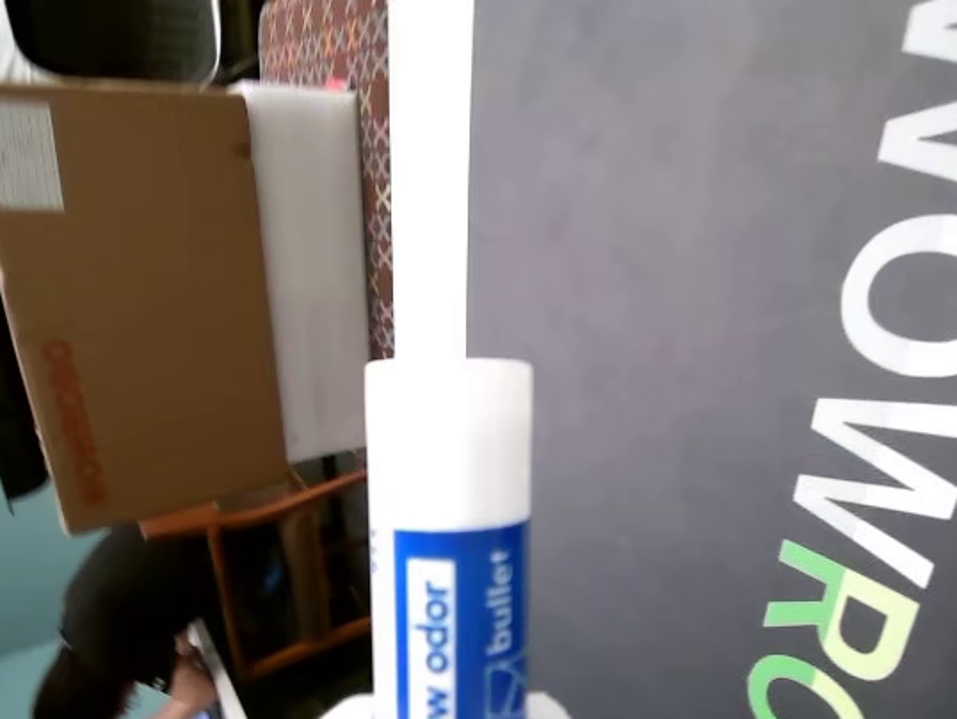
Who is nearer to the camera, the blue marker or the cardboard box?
the blue marker
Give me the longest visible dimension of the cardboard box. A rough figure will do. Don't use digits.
thirty-eight centimetres
